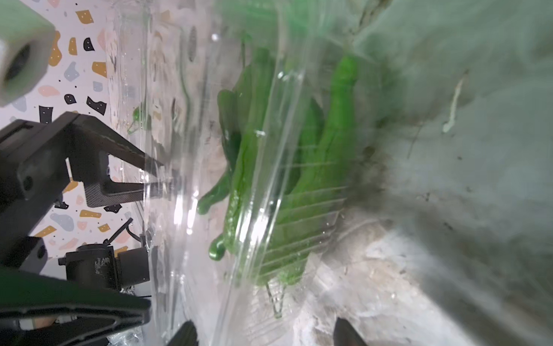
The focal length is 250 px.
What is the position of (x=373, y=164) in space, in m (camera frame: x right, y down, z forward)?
(0.044, -0.003, 0.117)

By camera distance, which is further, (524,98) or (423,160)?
(423,160)

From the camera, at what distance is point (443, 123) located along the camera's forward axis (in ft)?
0.313

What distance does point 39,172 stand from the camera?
0.138m

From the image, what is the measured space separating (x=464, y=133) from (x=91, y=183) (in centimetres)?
22.6

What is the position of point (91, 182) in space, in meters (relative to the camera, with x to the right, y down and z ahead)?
(-0.140, 0.007, 0.184)

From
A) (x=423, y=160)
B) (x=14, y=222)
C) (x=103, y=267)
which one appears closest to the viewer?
(x=423, y=160)

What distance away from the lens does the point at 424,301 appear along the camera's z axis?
10.2cm

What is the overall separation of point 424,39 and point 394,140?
0.116 feet

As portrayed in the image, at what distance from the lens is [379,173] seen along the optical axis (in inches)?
4.53

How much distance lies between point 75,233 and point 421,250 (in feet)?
2.769

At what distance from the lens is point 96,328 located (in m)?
0.106

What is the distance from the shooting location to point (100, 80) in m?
0.588

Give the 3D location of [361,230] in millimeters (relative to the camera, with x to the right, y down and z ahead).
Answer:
(41, 27, 123)

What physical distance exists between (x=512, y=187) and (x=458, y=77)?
0.038m

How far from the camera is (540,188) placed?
0.077 m

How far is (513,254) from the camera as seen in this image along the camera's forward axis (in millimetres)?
81

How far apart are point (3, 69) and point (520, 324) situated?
0.623 feet

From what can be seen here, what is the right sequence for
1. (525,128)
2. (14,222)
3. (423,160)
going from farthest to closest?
(14,222), (423,160), (525,128)

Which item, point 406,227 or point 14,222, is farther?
point 14,222

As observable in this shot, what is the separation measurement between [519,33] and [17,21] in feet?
0.541

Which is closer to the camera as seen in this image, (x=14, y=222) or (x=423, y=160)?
(x=423, y=160)

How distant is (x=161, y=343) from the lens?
1.623 ft
